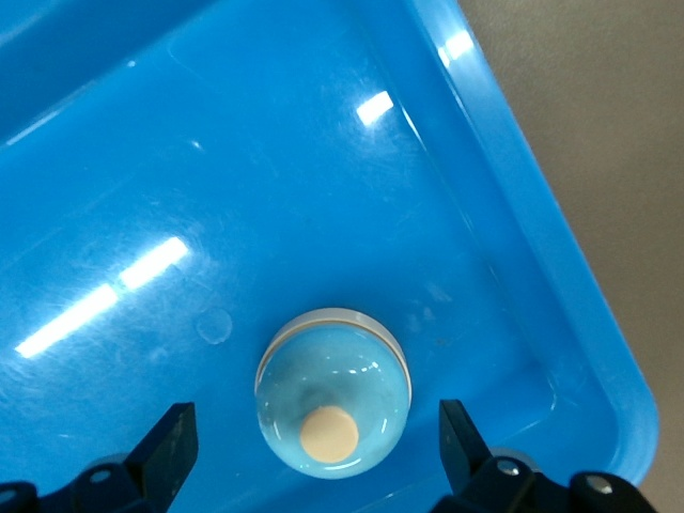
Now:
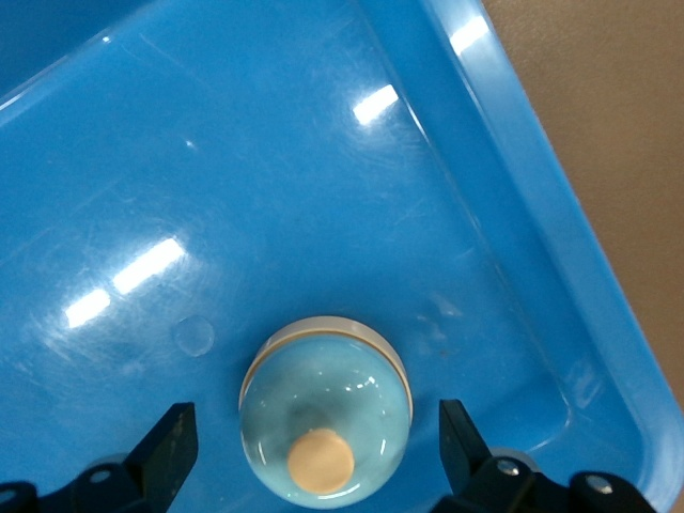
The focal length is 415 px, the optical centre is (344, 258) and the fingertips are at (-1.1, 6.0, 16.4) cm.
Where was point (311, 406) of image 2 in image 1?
[320, 386]
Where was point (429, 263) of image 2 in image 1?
[427, 260]
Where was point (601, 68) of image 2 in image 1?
[583, 84]
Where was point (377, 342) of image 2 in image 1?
[379, 331]
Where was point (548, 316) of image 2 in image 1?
[535, 309]
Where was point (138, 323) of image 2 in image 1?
[163, 313]
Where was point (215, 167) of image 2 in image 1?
[233, 171]
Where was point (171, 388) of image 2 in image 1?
[193, 373]
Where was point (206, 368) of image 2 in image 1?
[225, 354]
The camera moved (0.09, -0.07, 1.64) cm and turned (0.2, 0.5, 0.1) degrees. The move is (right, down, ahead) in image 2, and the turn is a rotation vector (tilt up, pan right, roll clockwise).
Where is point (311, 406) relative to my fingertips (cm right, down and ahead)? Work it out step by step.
Same point in image 1: (320, 386)
Lens distortion: small
Without the rotation = (320, 386) rotated by (-0.2, -0.5, -0.1) degrees = (317, 388)
Disparity in y = 388 - 406 = -18 px
Pixels from centre = 388 - 258 = 130 px
Depth = (focal length × move down - pixels from centre × move ahead) / disparity = (415 × (-0.07) - 130 × 1.64) / (-18) = (-29.05 - 213.2) / (-18) = -242.25 / (-18) = 13.5 cm
Right of the camera = (x - centre x) × depth / focal length = (311 - 344) × 13.5 / 415 = -1.1 cm
Down from the camera = (y - centre y) × depth / focal length = (406 - 258) × 13.5 / 415 = 4.8 cm
Offset = (right, down, depth) - fingertips = (-1.1, 4.8, 13.5) - (-1.1, 6.0, 16.4) = (0.0, -1.2, -2.9) cm
Is that point where the fingertips would close? maybe
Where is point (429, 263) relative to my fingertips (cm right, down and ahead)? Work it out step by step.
Same point in image 1: (427, 260)
Lens distortion: small
Without the rotation = (427, 260) rotated by (-0.2, -0.5, -0.1) degrees = (423, 261)
Disparity in x = 423 - 429 = -6 px, too small to triangulate
Depth by eye ≈ 15.7 cm
Right of the camera = (x - centre x) × depth / focal length = (429 - 344) × 15.7 / 415 = 3.2 cm
Down from the camera = (y - centre y) × depth / focal length = (263 - 258) × 15.7 / 415 = 0.2 cm
Offset = (right, down, depth) - fingertips = (3.2, 0.2, 15.7) - (-1.1, 6.0, 16.4) = (4.3, -5.8, -0.7) cm
Is that point where the fingertips would close? no
